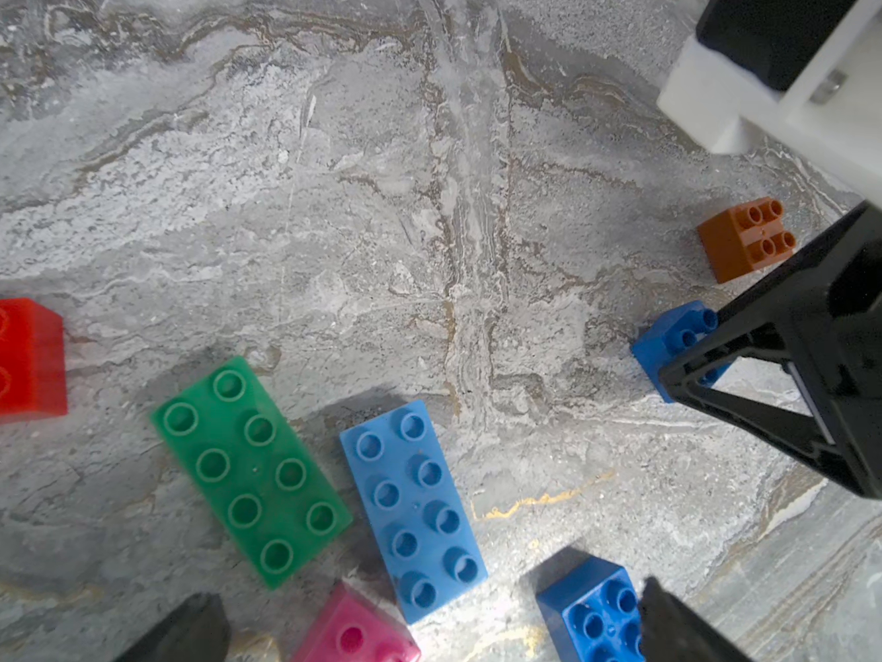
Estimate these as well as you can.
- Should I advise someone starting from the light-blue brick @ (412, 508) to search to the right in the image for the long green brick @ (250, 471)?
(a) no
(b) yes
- a
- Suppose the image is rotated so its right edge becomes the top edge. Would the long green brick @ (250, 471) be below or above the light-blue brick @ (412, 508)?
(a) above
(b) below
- b
